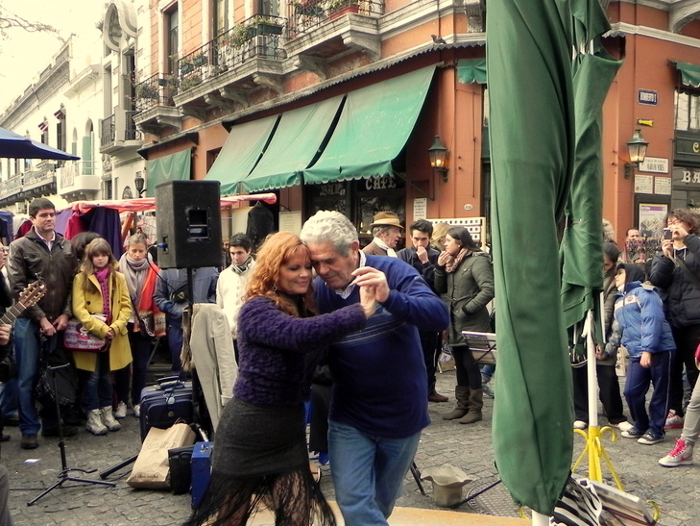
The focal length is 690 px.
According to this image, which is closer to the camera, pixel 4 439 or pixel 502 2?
pixel 502 2

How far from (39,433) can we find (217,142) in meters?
13.0

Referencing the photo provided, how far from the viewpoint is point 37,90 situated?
38795 millimetres

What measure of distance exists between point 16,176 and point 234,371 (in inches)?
1756

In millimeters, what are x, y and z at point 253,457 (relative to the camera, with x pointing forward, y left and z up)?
(3056, 427, -862)

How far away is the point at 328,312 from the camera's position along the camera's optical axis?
10.6ft

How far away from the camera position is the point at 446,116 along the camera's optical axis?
1212 cm

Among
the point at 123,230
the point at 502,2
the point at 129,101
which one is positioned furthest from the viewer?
the point at 129,101

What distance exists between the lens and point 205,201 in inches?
230

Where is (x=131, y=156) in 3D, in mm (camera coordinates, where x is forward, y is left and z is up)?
(24652, 7736, 3755)

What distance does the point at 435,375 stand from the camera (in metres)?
8.80

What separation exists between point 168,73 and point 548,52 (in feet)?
67.7

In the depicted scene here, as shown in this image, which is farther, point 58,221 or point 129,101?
point 129,101

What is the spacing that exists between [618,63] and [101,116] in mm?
27143

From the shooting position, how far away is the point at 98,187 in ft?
93.2

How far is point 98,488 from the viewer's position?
17.2 ft

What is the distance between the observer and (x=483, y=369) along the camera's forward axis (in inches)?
301

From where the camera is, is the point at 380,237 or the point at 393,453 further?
the point at 380,237

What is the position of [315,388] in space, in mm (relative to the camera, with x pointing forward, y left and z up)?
(4633, 232, -838)

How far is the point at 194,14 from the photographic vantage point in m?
20.2

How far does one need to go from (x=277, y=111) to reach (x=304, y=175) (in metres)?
3.57

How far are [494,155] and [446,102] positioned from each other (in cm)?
1054

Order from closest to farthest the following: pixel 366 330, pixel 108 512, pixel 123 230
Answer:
pixel 366 330 < pixel 108 512 < pixel 123 230
